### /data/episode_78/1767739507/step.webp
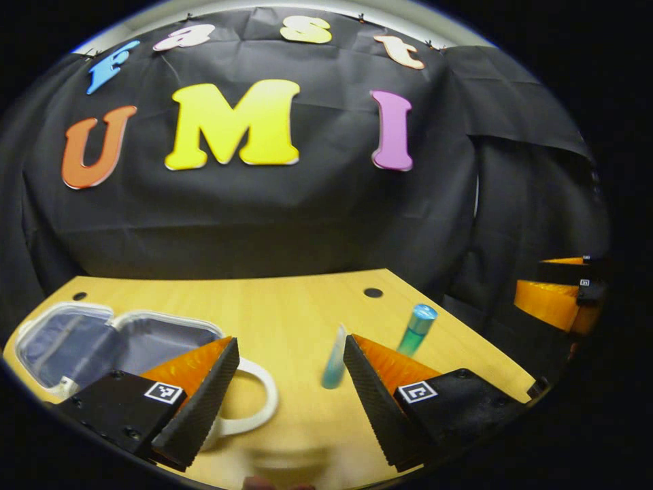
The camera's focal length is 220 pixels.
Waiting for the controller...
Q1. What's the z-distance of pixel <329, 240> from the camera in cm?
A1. 54.5 centimetres

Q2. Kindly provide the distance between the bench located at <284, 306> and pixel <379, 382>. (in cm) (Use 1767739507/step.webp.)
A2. 36.4 centimetres

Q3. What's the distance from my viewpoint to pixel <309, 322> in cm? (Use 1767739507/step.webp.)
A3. 37.5 centimetres

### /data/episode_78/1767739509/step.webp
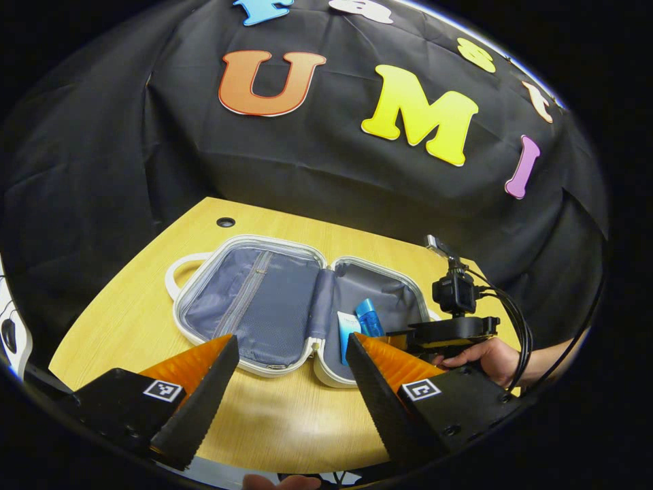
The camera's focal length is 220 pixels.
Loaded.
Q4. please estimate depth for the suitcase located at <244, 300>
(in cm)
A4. 28.2 centimetres

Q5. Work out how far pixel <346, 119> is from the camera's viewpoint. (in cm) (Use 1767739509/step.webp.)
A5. 46.7 centimetres

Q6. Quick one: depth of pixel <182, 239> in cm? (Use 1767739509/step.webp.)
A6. 41.4 centimetres

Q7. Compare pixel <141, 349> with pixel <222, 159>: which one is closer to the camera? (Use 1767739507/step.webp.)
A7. Pixel <141, 349>

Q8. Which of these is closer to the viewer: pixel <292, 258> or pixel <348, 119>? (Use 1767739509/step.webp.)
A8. Pixel <292, 258>

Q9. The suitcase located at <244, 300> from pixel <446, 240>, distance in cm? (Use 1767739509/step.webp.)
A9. 68.2 centimetres

